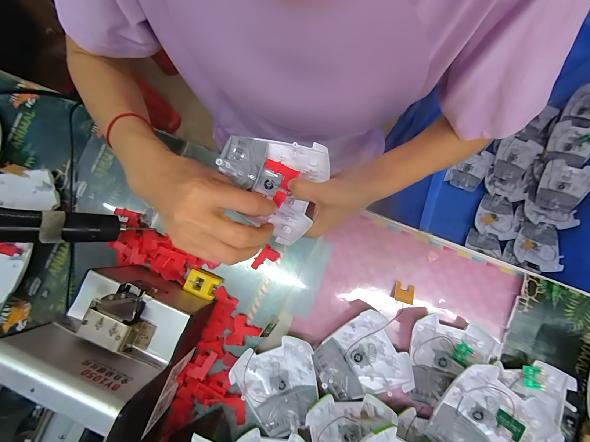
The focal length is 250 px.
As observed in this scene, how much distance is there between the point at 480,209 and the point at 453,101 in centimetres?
48.2

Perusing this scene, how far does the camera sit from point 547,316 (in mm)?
321

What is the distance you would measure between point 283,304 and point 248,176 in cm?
17.9

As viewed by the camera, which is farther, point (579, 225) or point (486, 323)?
point (579, 225)

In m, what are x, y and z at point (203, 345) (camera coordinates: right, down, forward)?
(-0.116, 0.159, 0.322)

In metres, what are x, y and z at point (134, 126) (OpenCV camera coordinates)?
(-0.154, -0.091, 0.242)

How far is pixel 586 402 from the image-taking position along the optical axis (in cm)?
29.7

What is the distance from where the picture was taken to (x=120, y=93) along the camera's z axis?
0.265m

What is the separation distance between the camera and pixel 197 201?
6.99 inches

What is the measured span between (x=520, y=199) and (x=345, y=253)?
1.882 ft

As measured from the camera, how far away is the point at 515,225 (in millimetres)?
615

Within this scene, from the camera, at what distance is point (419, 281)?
33.6 centimetres

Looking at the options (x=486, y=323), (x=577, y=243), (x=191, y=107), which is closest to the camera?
(x=486, y=323)

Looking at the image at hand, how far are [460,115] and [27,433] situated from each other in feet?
1.706

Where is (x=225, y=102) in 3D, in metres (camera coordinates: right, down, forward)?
(-0.101, -0.173, 0.368)

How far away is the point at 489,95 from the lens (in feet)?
0.818

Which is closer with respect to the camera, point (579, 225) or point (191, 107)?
point (579, 225)

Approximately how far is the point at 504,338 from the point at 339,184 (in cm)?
30.4

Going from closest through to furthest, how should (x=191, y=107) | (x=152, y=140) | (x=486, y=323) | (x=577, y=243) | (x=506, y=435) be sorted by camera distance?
(x=152, y=140) < (x=506, y=435) < (x=486, y=323) < (x=577, y=243) < (x=191, y=107)

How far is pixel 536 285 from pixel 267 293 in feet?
1.140

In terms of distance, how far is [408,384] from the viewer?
0.298 meters

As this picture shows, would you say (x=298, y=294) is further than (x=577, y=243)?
No

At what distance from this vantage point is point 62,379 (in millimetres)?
196
